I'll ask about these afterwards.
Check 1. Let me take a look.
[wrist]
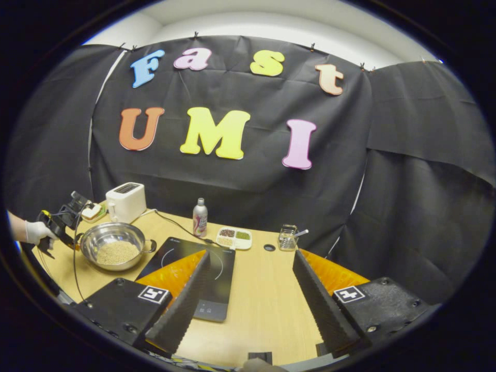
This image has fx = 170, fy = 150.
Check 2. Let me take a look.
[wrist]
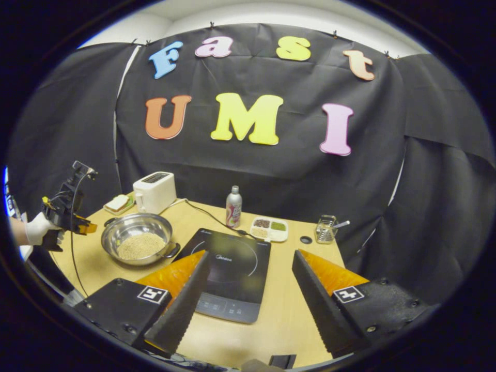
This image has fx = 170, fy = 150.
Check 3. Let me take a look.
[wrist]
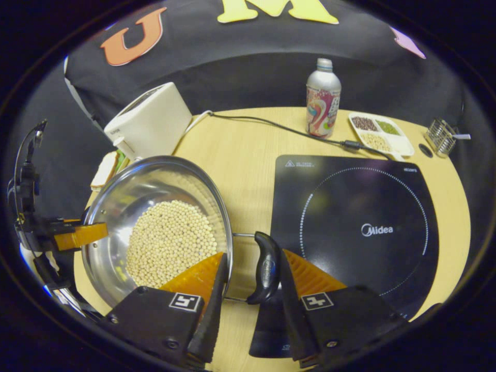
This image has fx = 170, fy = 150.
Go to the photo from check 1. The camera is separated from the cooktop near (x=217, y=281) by 39.7 cm.
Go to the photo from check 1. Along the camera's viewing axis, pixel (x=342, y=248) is 82.3 cm out.
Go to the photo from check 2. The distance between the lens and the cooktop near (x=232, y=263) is 42.3 cm.
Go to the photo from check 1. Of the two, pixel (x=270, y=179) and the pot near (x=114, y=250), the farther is pixel (x=270, y=179).
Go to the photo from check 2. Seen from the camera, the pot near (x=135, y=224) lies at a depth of 52.1 cm.
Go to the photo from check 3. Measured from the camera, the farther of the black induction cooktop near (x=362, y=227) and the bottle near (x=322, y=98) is the bottle.
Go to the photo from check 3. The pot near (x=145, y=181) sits 22.8 cm from the camera.
